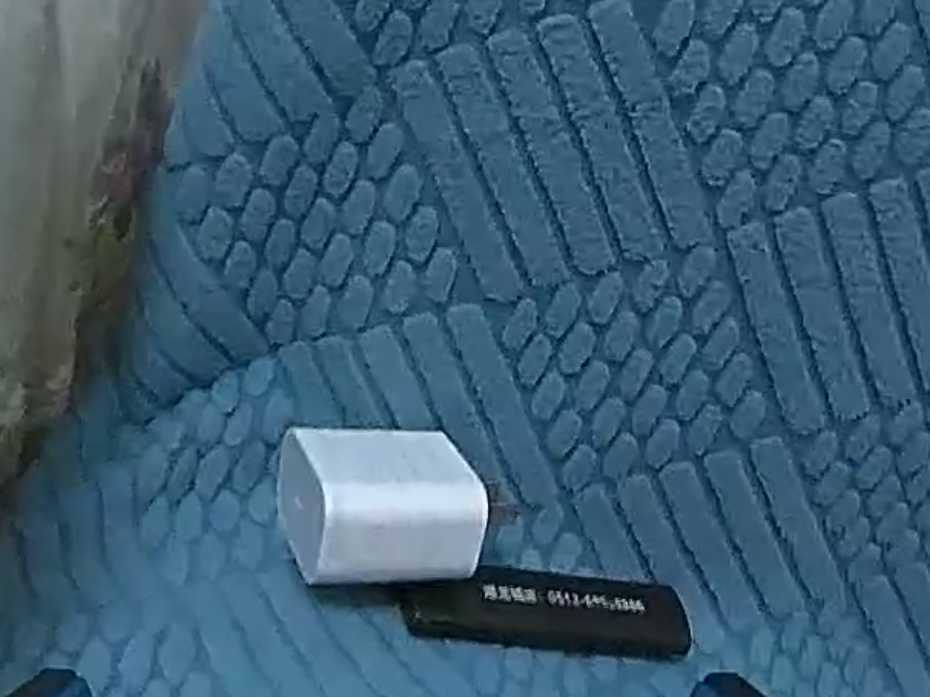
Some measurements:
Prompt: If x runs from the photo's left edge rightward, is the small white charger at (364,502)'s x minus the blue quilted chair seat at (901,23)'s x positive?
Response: no

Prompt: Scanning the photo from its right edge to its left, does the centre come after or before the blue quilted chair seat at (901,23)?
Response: after

